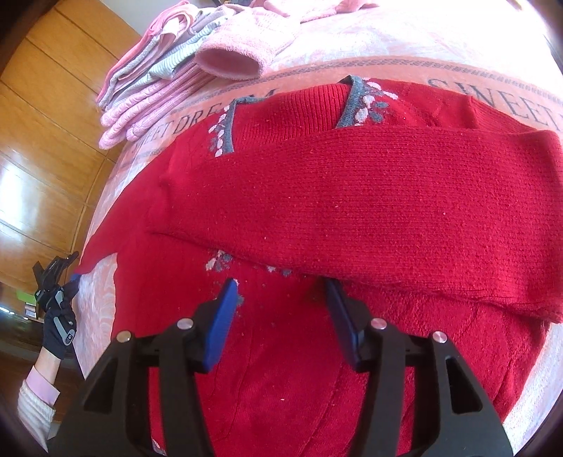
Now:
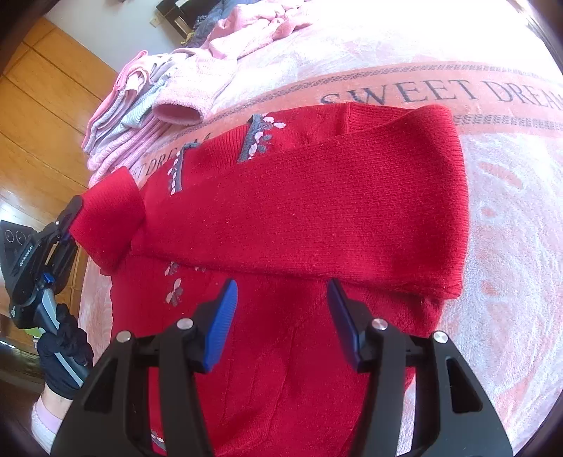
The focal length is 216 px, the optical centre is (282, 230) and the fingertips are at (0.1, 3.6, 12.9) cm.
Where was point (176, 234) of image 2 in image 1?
[229, 213]
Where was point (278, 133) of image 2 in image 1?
[394, 103]
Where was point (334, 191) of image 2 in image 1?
[482, 193]
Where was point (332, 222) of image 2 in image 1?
[484, 232]
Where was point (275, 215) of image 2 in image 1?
[416, 209]
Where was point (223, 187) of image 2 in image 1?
[323, 155]
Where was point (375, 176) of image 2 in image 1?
[515, 188]
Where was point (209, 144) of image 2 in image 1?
[287, 97]
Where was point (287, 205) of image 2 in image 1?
[432, 199]
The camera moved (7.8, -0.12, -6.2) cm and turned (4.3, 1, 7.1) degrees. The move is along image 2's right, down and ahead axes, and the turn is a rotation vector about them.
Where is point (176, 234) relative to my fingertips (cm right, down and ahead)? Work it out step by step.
In image 1: (229, 213)
Lens distortion: too large to triangulate
Depth by eye: about 22.3 cm
Right of the camera: about -12.1 cm
Down from the camera: about 0.5 cm
From the fingertips = (right, down, depth) - fingertips = (-12.1, 0.5, 22.3) - (0.1, 3.6, 12.9) = (-12.2, -3.1, 9.4) cm
Between the fingers? no
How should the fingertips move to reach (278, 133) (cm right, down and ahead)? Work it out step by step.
In image 1: (394, 103)
Lens distortion: too large to triangulate
Depth by eye: about 20.2 cm
Right of the camera: about -0.5 cm
Down from the camera: about -9.8 cm
From the fingertips = (right, down, depth) - fingertips = (-0.5, -9.8, 20.2) - (0.1, 3.6, 12.9) = (-0.6, -13.4, 7.3) cm
Between the fingers? no
